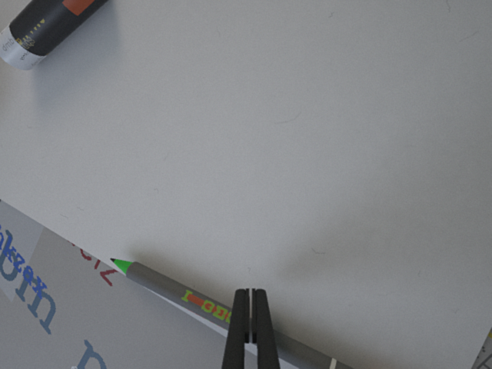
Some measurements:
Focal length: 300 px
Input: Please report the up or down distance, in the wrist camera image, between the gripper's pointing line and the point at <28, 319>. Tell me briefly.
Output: Should be 6.8 cm down.
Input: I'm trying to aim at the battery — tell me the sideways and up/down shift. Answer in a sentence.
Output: 10.8 cm left and 10.5 cm up should do it.
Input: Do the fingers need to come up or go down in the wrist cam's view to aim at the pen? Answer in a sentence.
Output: Go down to aim at the pen.
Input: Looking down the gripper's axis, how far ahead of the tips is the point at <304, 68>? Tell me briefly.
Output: Around 2.9 cm forward.
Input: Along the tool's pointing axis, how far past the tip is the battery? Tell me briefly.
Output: 7.3 cm or so.
